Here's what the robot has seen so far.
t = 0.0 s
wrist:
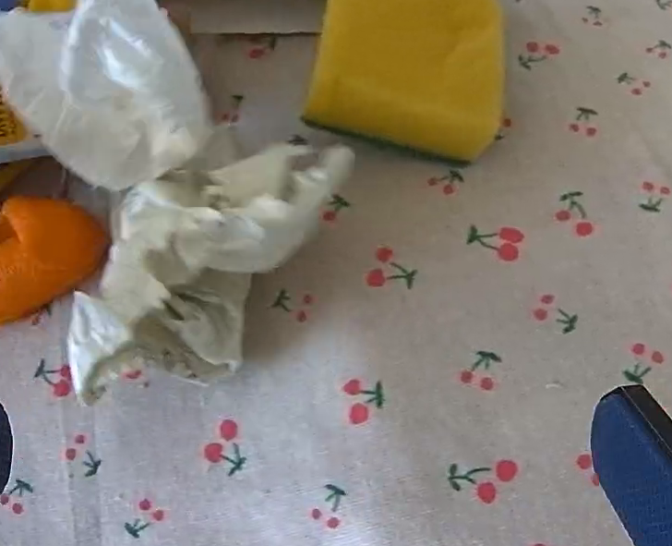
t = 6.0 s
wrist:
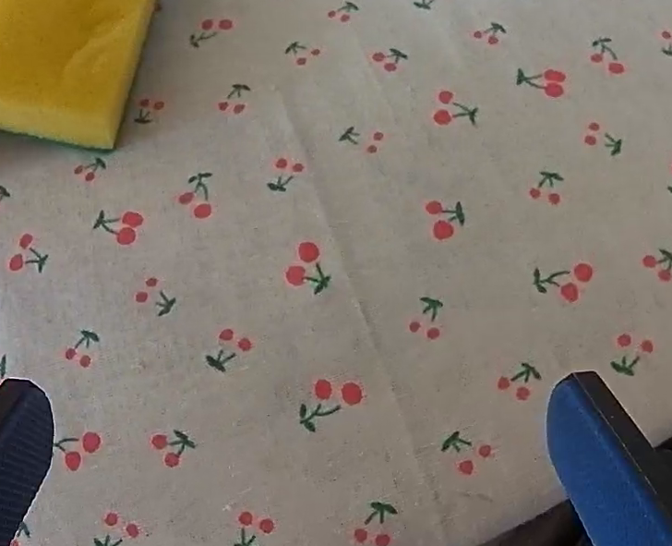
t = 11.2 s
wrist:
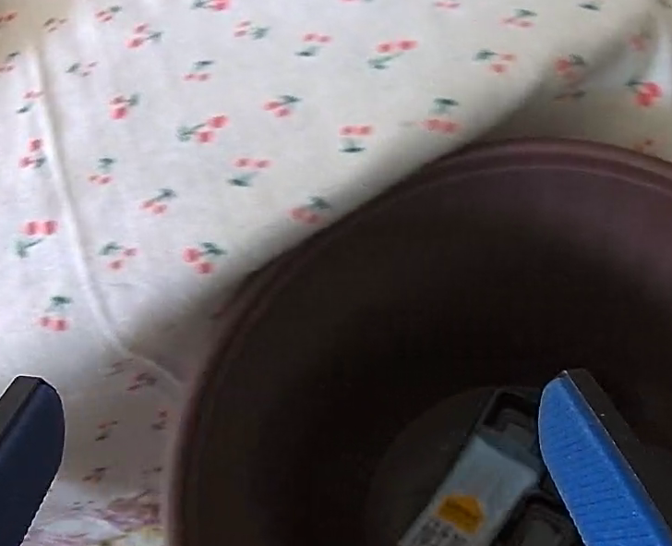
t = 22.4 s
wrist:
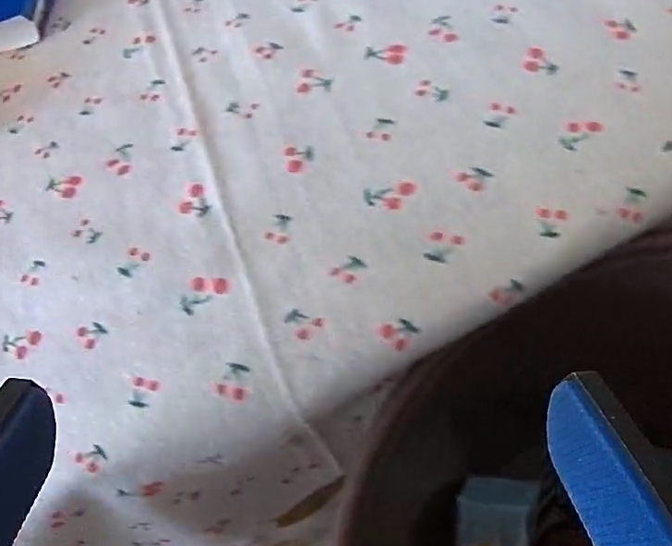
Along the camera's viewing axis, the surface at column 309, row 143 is 27 cm out.
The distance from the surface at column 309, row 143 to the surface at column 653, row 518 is 22 cm.
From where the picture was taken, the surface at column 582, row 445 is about 9 cm away.
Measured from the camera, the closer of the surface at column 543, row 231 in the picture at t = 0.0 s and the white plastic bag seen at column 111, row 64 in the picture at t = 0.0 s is the white plastic bag seen at column 111, row 64 in the picture at t = 0.0 s.
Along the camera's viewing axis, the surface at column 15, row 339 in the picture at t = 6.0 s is 21 cm out.
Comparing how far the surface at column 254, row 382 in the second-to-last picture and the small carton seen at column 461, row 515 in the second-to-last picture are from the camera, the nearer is the surface at column 254, row 382 in the second-to-last picture.
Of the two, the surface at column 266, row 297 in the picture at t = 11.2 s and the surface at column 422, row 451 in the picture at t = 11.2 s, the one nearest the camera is the surface at column 266, row 297 in the picture at t = 11.2 s.
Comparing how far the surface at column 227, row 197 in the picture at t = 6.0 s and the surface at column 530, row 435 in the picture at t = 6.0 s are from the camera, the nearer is the surface at column 530, row 435 in the picture at t = 6.0 s.
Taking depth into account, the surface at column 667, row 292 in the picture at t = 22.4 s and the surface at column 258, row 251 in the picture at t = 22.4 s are 17 cm apart.
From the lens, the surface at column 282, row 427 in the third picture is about 31 cm away.
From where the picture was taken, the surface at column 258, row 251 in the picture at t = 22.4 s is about 25 cm away.
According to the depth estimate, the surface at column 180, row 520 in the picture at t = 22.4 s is 28 cm from the camera.
